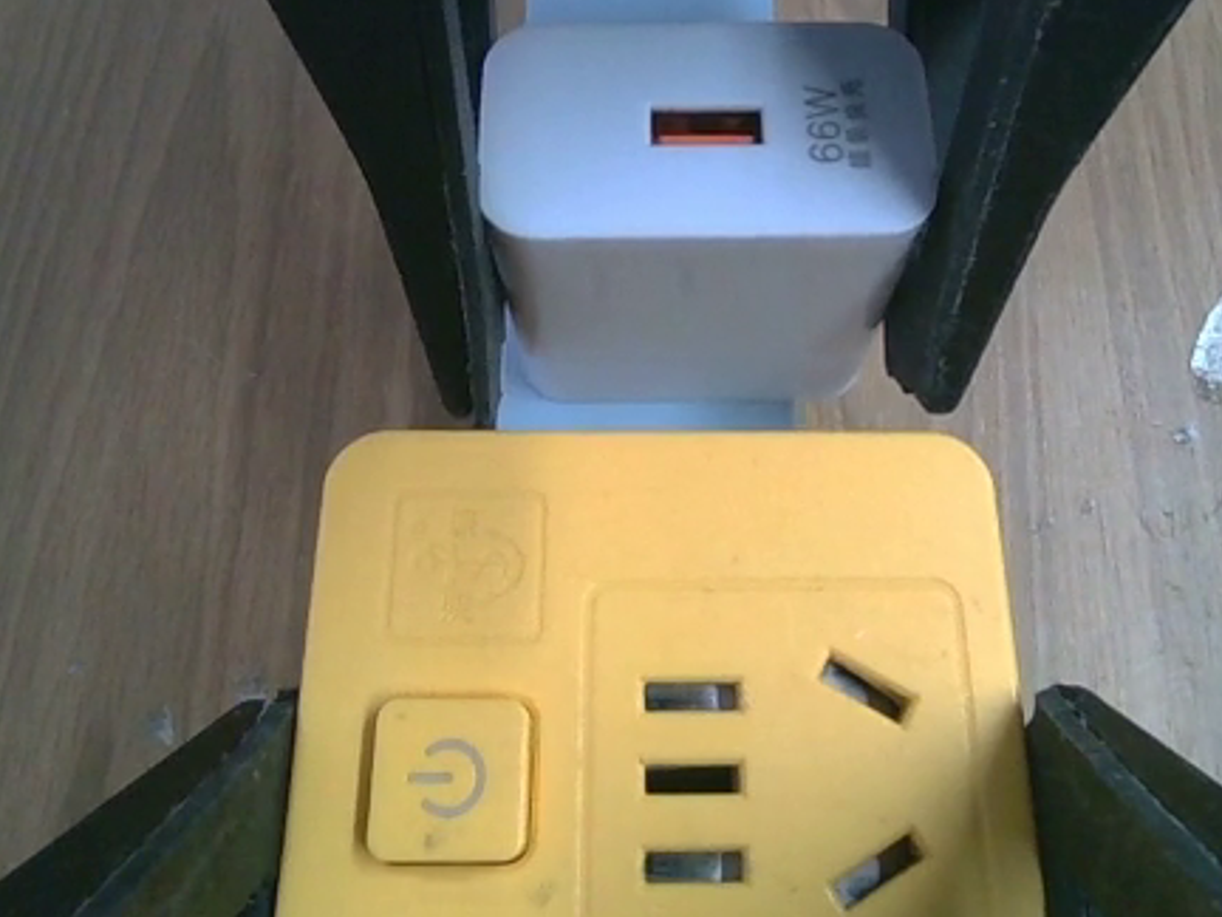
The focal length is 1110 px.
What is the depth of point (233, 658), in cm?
17.8
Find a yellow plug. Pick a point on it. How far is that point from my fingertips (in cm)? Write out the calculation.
Where the fingertips would meet: pixel (669, 766), depth ~ 9.5 cm
Yellow plug: pixel (660, 737), depth ~ 8.8 cm
Ahead = object depth - fingertip depth = 8.8 - 9.5 = -0.7 cm
Right of the fingertips ~ -0.1 cm
Down from the fingertips ~ -0.5 cm
Distance = sqrt(ahead**2 + right**2 + down**2) = sqrt((-0.7)**2 + (-0.1)**2 + (-0.5)**2) = 0.9 cm
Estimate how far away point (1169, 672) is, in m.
0.179
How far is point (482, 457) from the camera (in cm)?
9.8
